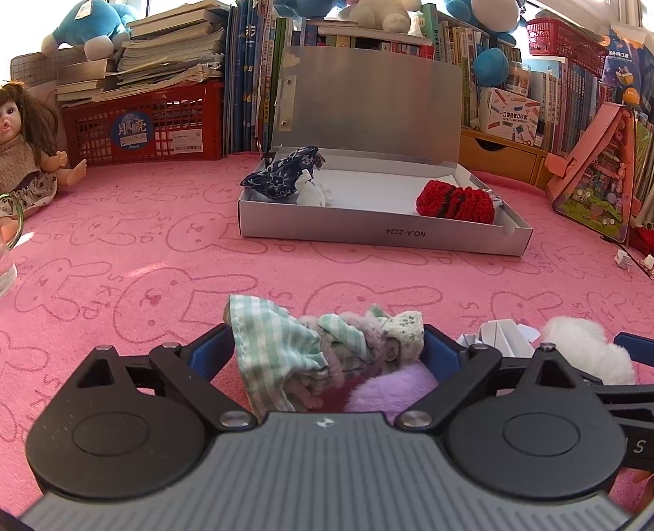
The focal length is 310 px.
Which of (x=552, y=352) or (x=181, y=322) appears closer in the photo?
(x=552, y=352)

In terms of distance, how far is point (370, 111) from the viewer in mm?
462

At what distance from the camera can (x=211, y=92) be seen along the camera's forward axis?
0.425 metres

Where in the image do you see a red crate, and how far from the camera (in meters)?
(143,122), 0.448 meters

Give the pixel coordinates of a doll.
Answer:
[24, 150]

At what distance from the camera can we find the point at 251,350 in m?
0.103

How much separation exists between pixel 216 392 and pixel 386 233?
22.0 centimetres

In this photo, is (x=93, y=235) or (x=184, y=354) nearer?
(x=184, y=354)

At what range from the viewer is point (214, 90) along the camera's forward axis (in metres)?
0.425

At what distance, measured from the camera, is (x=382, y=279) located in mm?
235

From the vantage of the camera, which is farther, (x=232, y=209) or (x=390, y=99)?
(x=390, y=99)

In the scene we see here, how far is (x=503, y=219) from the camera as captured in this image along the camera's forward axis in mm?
313

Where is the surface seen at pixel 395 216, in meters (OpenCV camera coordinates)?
(0.059, -0.035, 0.257)

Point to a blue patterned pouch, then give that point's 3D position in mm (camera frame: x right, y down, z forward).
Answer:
(281, 175), at (-41, -75, 274)

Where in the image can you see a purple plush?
(392, 388)

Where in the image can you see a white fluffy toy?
[584, 355]

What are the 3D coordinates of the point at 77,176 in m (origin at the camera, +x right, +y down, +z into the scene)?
(-0.378, -0.122, 0.338)

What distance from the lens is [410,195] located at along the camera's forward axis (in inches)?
15.13

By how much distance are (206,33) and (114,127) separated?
0.253 metres

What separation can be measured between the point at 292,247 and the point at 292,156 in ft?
0.282

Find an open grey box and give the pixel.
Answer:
(379,235)

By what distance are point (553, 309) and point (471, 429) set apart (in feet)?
0.775

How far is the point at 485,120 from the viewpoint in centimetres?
48.7
